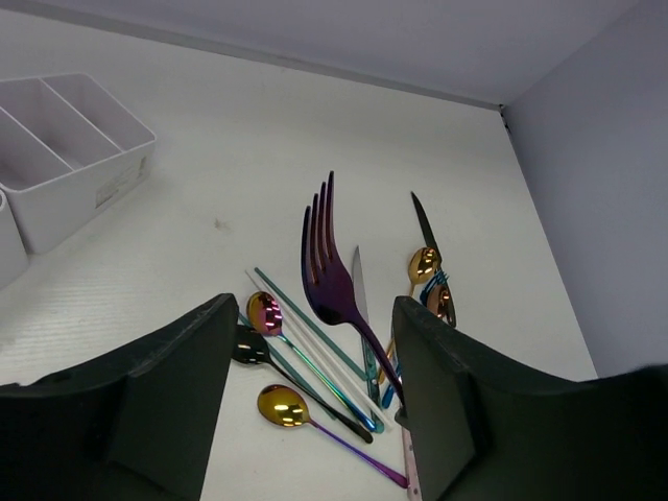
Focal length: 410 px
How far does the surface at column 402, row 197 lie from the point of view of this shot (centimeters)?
62.3 centimeters
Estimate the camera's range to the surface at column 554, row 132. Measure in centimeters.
79.4 centimeters
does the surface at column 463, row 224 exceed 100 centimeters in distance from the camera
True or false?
false
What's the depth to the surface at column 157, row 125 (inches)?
18.8 inches
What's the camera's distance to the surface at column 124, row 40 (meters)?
0.498 meters
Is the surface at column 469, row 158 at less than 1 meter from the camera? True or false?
true
